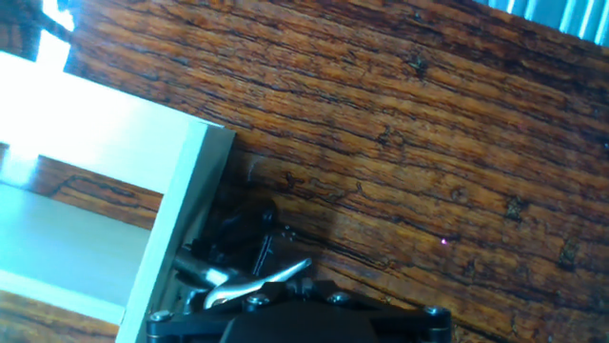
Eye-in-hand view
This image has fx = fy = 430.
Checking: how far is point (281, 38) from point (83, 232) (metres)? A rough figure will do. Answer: approximately 0.25 metres
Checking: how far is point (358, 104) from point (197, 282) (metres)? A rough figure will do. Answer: approximately 0.23 metres
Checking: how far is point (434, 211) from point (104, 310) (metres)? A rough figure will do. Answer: approximately 0.32 metres
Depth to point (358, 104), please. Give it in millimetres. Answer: approximately 432 millimetres
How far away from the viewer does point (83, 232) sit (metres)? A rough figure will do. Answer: approximately 0.36 metres
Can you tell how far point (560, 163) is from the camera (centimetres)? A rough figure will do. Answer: approximately 45 centimetres
